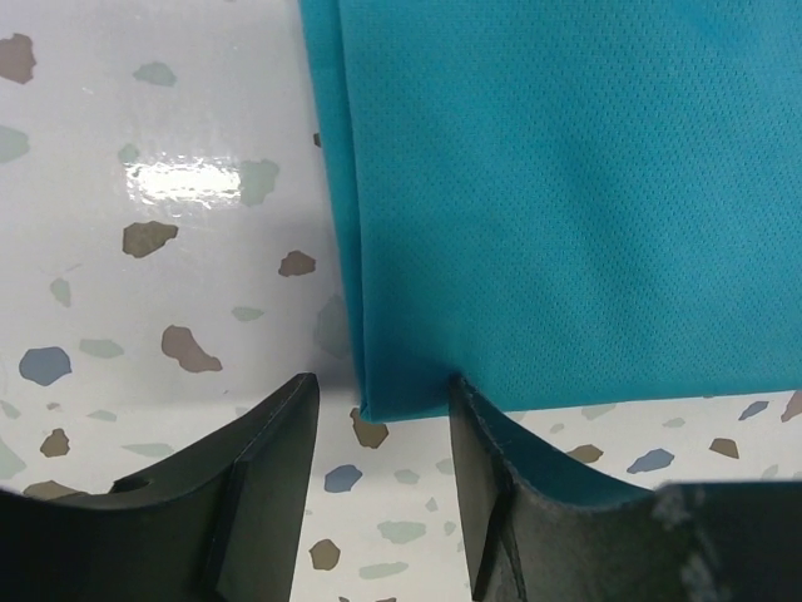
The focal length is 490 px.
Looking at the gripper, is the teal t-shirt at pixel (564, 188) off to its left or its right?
Right.
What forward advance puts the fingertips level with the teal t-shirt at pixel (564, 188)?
2.6 cm.
